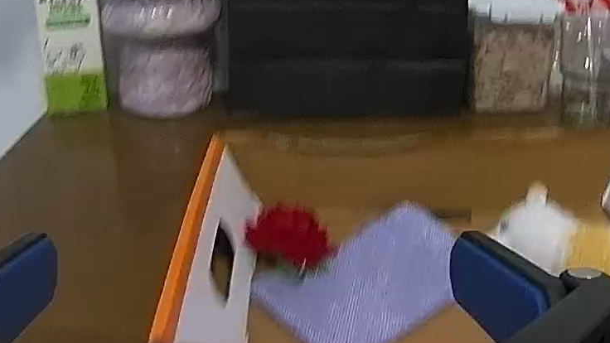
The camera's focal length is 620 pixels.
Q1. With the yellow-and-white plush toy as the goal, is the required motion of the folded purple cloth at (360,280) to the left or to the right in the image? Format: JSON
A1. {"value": "right"}

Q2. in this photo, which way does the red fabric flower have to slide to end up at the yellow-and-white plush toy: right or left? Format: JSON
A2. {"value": "right"}

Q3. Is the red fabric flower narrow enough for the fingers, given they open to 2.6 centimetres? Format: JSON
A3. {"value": false}

